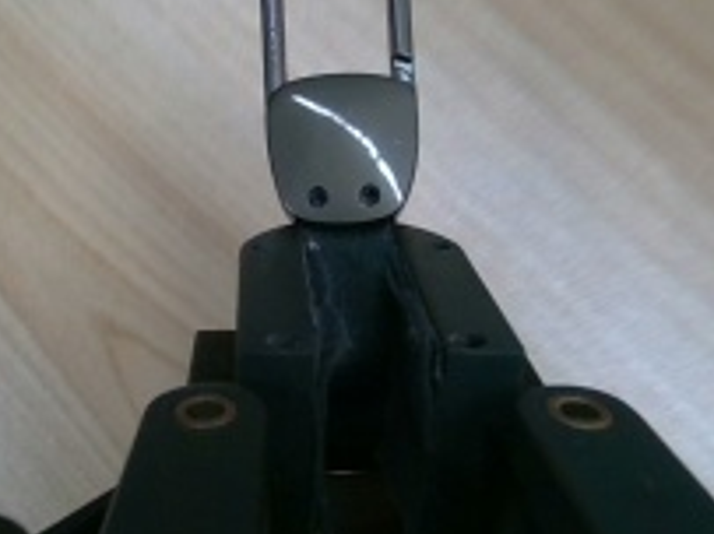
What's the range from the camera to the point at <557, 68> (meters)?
I'd say 0.174 m.
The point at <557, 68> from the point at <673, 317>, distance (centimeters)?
Approximately 5.9 cm.
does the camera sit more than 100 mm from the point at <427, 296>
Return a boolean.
False
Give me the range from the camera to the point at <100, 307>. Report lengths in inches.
Around 6.2 in.
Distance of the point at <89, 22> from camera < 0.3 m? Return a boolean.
True
